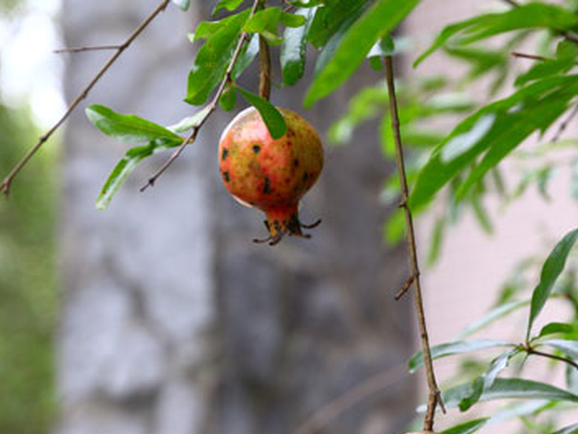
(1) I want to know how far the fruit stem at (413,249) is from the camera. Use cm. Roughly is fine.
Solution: 79 cm
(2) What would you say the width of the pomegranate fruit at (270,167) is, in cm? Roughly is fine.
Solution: 6 cm
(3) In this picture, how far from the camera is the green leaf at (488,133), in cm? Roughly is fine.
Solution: 72 cm
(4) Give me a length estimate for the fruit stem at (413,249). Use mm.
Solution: 198 mm
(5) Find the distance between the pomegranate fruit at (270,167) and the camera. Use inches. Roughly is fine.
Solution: 33 in
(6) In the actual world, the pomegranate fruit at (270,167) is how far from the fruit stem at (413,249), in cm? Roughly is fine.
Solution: 10 cm
